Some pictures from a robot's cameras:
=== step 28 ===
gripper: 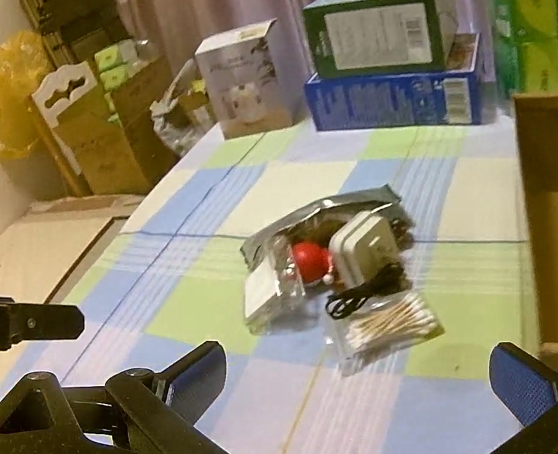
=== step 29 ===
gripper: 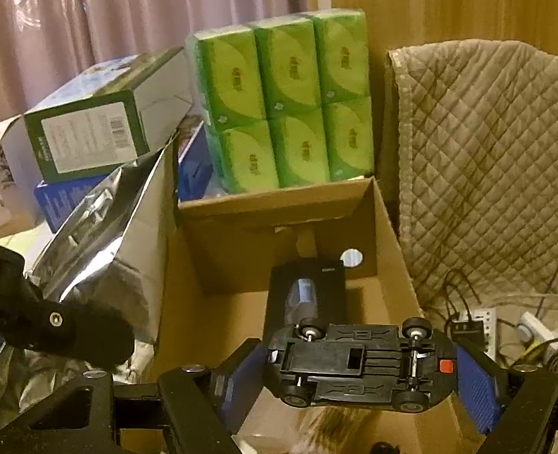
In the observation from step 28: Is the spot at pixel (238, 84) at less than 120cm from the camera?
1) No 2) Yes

2

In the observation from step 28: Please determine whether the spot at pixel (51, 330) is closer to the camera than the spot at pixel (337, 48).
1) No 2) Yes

2

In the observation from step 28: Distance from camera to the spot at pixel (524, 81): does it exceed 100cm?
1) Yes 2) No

2

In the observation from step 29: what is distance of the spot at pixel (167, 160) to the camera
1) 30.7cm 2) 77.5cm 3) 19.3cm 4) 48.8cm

3

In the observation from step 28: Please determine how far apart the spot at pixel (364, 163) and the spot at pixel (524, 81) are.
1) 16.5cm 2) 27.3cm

2

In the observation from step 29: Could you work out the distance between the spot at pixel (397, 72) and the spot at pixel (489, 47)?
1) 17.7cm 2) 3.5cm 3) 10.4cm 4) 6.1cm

1

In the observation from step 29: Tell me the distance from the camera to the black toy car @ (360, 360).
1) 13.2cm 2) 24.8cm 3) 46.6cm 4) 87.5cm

1

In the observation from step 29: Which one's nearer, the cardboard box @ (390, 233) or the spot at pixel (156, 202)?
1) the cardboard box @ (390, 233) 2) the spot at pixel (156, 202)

2

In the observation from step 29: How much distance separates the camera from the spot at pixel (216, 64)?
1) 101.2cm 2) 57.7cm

2

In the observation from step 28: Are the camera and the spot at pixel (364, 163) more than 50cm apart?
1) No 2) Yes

2

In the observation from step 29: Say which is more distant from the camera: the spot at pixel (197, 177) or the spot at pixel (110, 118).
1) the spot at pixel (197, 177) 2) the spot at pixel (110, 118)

1

